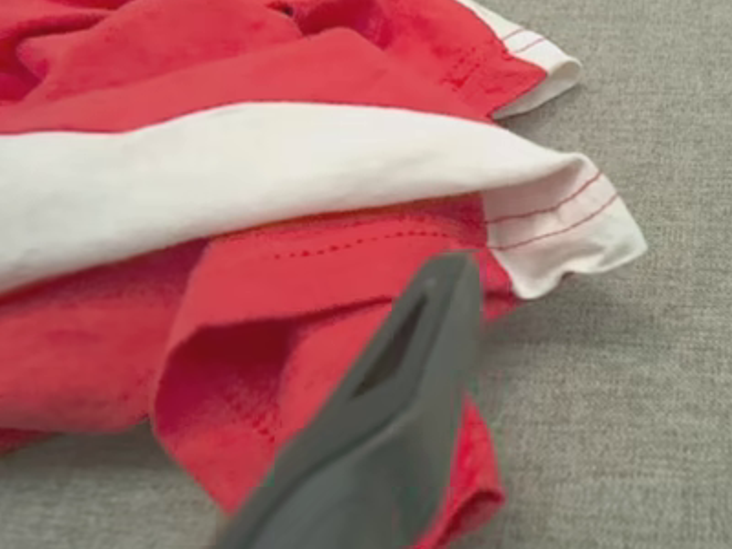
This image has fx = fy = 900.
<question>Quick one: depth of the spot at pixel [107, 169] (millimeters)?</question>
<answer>178 millimeters.</answer>
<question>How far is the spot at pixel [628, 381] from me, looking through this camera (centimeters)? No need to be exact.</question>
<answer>Somewhere near 17 centimeters.</answer>
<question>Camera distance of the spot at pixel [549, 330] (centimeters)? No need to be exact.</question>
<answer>18 centimeters or so.</answer>
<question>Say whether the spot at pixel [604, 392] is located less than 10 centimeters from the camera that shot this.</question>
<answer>no</answer>
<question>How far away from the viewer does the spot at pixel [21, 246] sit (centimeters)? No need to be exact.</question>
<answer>Roughly 18 centimeters from the viewpoint.</answer>
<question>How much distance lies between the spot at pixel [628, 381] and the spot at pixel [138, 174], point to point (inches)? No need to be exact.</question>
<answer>Roughly 4 inches in a straight line.</answer>
